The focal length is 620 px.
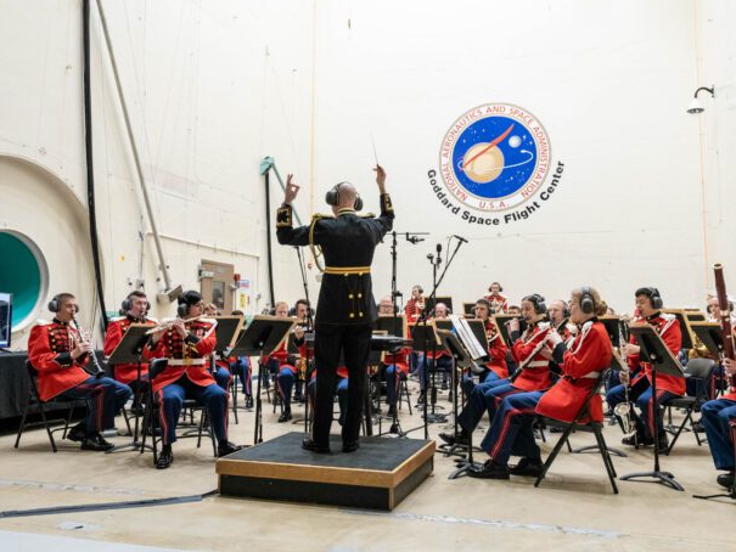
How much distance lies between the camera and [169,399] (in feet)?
16.7

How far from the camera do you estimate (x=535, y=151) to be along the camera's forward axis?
12.4 meters

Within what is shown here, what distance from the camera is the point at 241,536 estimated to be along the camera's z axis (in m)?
3.25

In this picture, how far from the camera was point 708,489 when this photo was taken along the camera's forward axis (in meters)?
4.23

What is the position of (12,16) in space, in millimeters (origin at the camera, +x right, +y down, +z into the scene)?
(-3917, -2872, 6934)

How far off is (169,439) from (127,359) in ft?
2.74

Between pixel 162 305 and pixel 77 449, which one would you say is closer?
pixel 77 449

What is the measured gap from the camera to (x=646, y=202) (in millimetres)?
11720

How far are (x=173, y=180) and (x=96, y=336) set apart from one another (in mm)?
2740

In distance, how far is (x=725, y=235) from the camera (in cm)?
1009

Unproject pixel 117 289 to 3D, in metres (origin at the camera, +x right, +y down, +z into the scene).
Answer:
(-3.28, 0.18, 8.26)

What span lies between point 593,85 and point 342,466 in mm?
10775

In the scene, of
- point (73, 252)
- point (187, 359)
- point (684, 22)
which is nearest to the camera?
point (187, 359)

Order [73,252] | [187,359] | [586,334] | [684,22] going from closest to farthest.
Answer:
[586,334] → [187,359] → [73,252] → [684,22]

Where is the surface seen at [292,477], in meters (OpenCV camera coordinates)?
(-0.46, 1.24, 3.85)

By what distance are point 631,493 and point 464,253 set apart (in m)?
8.87

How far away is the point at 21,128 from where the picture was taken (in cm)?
703

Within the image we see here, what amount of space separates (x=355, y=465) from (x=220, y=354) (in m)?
3.59

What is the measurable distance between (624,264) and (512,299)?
226 centimetres

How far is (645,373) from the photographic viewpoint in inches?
229

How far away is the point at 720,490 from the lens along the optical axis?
4.20 metres

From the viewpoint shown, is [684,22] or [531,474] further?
[684,22]

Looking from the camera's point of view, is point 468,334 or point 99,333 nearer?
point 468,334
